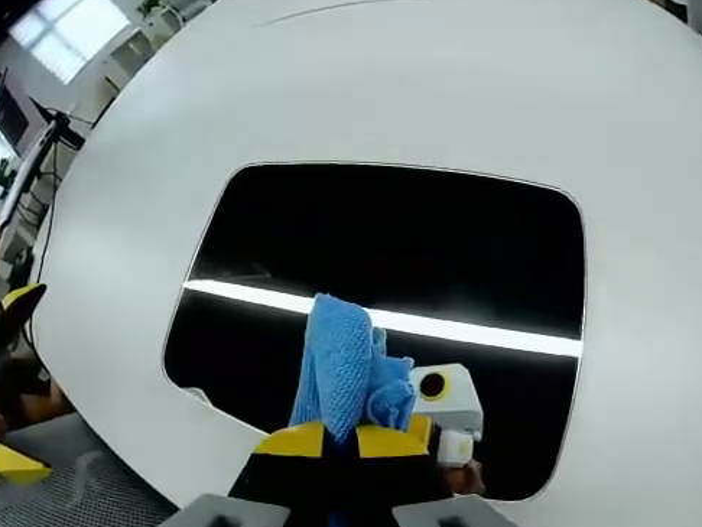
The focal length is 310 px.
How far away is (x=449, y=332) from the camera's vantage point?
124 millimetres

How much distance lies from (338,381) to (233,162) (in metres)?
0.183

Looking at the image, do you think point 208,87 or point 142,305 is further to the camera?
point 208,87

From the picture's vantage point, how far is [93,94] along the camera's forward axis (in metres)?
2.528

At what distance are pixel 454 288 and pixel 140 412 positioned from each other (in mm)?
208

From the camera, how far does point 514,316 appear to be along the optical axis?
0.391ft

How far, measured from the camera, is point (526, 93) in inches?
6.81

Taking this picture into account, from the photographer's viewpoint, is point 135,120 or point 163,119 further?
point 135,120

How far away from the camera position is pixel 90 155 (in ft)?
1.379

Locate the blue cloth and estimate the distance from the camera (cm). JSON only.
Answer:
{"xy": [343, 363], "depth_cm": 10.1}

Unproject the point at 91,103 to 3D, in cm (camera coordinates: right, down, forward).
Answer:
(-341.3, -234.4, 257.7)

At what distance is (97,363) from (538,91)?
1.347 ft

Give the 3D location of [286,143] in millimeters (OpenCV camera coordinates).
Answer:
(-43, -85, 200)

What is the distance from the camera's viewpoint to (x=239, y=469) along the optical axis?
124 mm

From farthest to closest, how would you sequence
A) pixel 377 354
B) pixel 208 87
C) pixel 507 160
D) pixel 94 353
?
pixel 208 87 → pixel 94 353 → pixel 507 160 → pixel 377 354

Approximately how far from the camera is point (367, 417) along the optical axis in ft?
0.316

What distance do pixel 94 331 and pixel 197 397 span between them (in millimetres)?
144

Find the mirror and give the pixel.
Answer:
(422,247)

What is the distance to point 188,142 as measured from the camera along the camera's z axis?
24.3 cm
